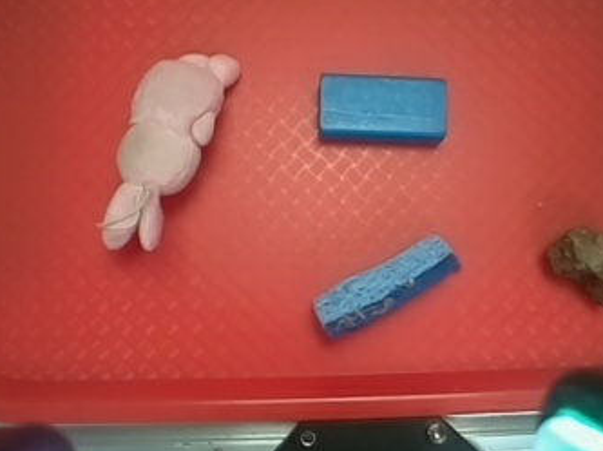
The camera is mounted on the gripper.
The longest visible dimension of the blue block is 64 mm.
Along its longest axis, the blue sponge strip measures 73 mm.
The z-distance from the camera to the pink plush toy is 280 mm.
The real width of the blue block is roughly 33 mm.
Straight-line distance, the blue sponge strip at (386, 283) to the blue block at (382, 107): 87 mm.
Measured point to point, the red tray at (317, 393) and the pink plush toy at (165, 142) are 138 mm apart.
